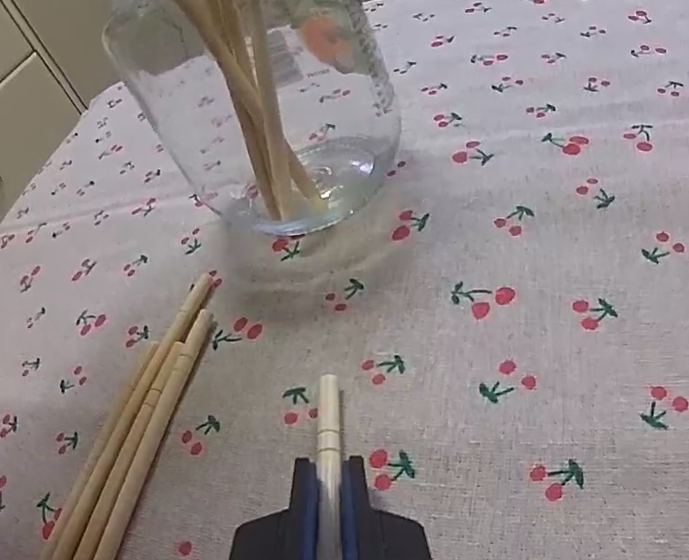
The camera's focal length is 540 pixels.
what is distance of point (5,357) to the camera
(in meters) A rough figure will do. around 0.22 m
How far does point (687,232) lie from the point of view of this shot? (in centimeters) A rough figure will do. around 14 cm
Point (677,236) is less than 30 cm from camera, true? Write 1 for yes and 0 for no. 1
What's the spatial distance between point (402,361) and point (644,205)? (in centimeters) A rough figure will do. around 9 cm
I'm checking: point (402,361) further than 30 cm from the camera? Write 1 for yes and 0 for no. 0
